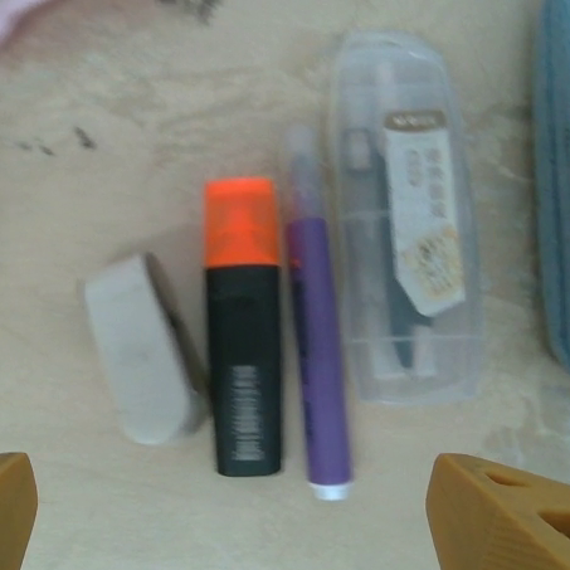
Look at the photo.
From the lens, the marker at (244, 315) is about 0.17 meters away.
